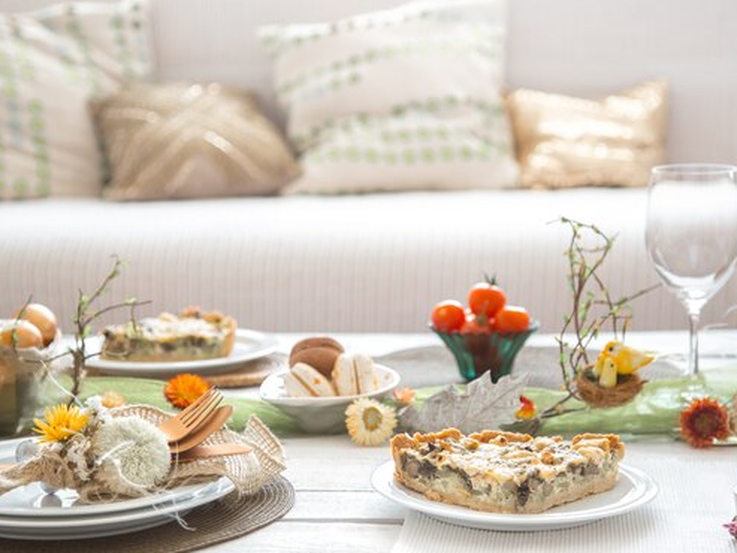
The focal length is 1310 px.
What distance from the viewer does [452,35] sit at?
10.6 feet

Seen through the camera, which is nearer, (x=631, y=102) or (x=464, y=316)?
(x=464, y=316)

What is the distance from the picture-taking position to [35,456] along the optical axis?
983mm

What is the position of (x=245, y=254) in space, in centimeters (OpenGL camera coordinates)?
(-25, 4, -262)

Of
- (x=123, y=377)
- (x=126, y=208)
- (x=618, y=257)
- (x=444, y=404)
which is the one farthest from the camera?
(x=126, y=208)

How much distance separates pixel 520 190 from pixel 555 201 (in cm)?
27

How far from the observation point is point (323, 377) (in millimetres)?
1291

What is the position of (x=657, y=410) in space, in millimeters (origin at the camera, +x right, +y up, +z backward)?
(279, -129, -1259)

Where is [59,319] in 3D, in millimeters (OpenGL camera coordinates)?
(-630, -87, -2669)

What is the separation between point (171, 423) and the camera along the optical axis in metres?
1.04

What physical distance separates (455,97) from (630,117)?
432 mm

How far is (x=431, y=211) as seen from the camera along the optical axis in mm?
2751

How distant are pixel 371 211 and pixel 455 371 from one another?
1.32 metres

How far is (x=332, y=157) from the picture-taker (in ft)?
10.3

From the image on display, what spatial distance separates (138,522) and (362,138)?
226 centimetres

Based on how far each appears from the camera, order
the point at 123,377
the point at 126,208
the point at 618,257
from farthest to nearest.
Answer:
the point at 126,208 → the point at 618,257 → the point at 123,377

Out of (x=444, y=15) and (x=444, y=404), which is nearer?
(x=444, y=404)

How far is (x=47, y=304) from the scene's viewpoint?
2656 mm

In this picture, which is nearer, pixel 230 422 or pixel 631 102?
pixel 230 422

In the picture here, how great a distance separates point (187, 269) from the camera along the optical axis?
2.62m

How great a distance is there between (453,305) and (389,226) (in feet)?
3.91

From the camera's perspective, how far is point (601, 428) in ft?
4.05

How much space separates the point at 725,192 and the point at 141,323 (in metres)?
0.71
